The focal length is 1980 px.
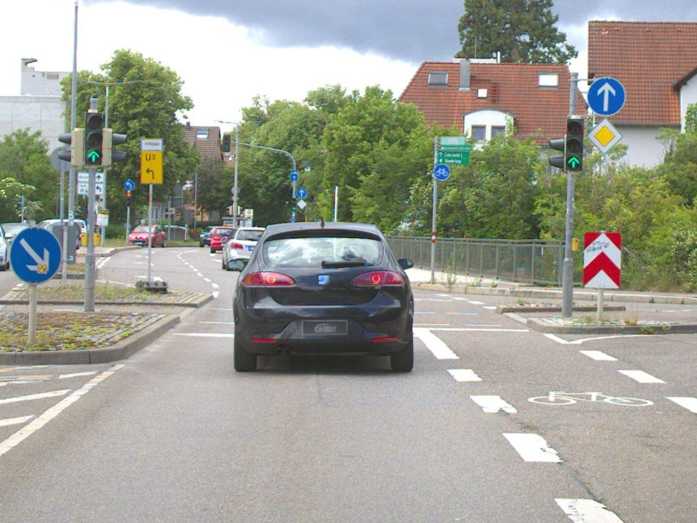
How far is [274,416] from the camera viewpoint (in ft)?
49.0

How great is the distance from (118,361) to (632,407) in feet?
21.2

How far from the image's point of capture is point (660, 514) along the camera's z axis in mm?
9999

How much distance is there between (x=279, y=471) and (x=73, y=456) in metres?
1.38

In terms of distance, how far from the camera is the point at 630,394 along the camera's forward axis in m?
16.9

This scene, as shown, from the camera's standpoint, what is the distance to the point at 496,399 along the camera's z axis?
1615 centimetres

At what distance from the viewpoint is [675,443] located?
1332cm

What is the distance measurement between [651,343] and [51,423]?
11.9 metres

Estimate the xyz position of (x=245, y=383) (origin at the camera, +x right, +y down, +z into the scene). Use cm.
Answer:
(-94, 110, 1794)

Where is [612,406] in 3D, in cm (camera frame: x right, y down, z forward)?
(209, 115, 1565)

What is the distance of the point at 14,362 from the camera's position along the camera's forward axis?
19.8m

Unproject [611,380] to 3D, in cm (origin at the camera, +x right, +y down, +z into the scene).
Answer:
(242, 109, 1821)

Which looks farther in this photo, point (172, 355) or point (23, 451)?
point (172, 355)

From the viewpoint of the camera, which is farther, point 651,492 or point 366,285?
point 366,285

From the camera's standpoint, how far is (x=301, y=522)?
376 inches

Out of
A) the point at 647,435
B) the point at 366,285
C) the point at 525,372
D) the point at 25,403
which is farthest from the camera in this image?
the point at 525,372

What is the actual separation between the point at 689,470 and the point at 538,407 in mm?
3667

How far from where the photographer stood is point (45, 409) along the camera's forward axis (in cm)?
1539

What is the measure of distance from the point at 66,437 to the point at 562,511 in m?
4.43

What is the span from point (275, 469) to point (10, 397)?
5.31 metres

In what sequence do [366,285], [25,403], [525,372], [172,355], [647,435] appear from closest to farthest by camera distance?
[647,435] → [25,403] → [366,285] → [525,372] → [172,355]

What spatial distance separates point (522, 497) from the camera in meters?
10.5
